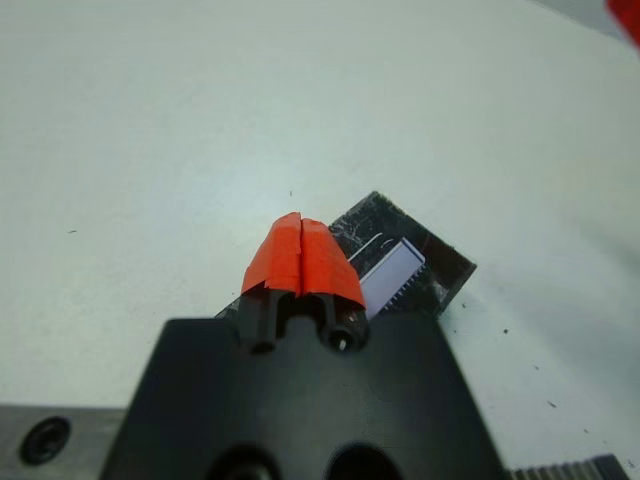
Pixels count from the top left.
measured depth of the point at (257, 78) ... 19.9 centimetres.
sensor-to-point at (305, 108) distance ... 19.2 centimetres.
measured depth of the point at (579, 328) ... 14.4 centimetres.
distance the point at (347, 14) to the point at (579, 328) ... 30.0 centimetres.
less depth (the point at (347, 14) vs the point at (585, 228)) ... The point at (585, 228).
